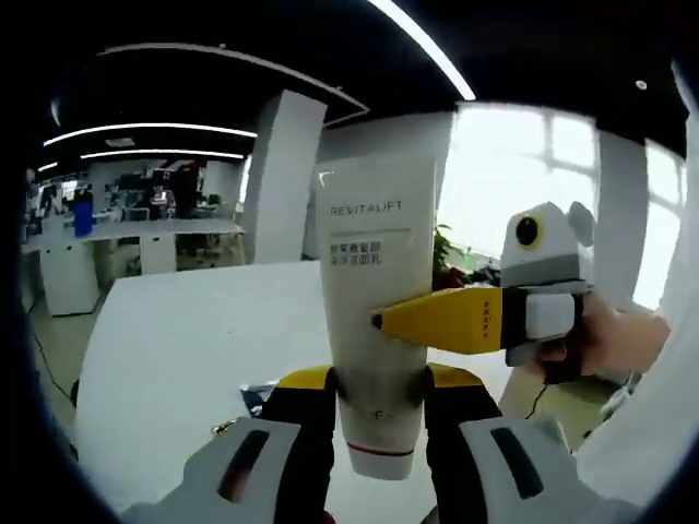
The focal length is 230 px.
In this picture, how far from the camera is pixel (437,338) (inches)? 3.0 in
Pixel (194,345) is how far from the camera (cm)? 41.9 cm
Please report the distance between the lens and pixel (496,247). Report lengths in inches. 80.1 in
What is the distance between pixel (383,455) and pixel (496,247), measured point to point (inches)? 90.9 in
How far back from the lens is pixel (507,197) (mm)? 1908 mm
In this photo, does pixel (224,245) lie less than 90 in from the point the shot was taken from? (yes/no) no
